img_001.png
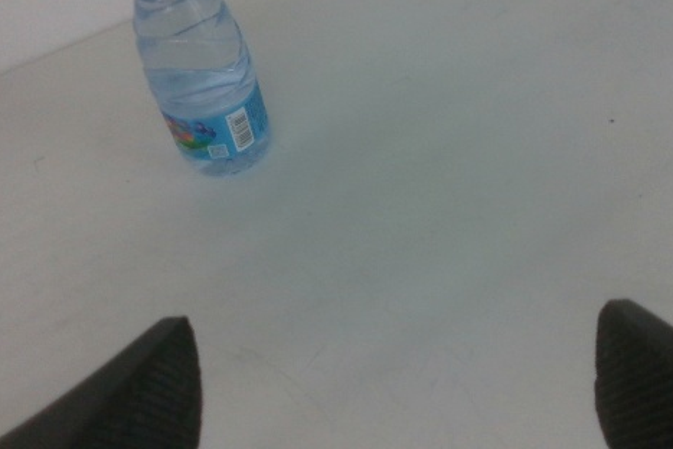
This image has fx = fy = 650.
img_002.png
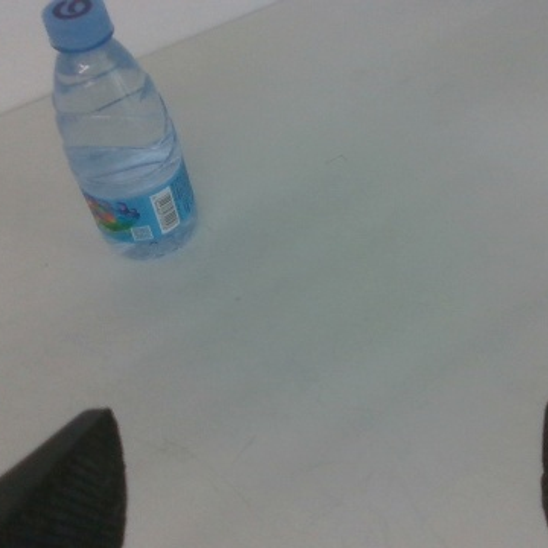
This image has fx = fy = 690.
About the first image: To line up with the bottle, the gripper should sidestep left.
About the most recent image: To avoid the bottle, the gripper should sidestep right.
